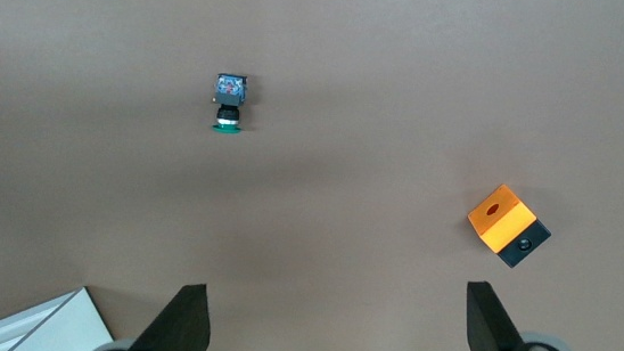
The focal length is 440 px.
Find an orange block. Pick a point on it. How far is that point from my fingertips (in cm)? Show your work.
Where the fingertips would meet: at (338, 291), depth ≈ 16.4 cm
Orange block: at (502, 217), depth ≈ 57.3 cm
Ahead = object depth - fingertip depth = 57.3 - 16.4 = 40.9 cm
Right of the fingertips ≈ 18.7 cm
Down from the fingertips ≈ 5.3 cm
Distance = sqrt(ahead^2 + right^2 + down^2) = sqrt(40.9^2 + 18.7^2 + 5.3^2) = 45.3 cm
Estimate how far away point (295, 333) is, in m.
0.689
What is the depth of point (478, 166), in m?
0.634
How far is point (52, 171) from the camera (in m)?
0.630
